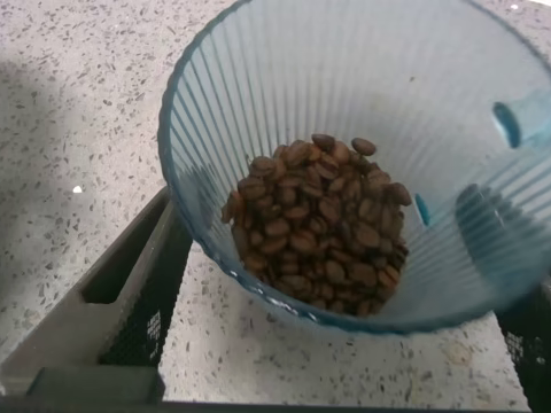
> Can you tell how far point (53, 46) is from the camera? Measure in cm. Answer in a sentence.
Point (53, 46) sits 22.6 centimeters from the camera.
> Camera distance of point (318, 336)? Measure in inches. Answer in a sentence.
Looking through the camera, point (318, 336) is about 6.2 inches away.
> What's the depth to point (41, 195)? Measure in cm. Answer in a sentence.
Measured from the camera, point (41, 195) is 18.6 centimeters away.
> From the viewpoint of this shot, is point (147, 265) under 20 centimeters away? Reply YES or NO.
YES.
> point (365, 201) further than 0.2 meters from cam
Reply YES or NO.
NO.
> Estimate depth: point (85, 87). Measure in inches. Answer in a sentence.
From the viewpoint of this photo, point (85, 87) is 8.4 inches away.
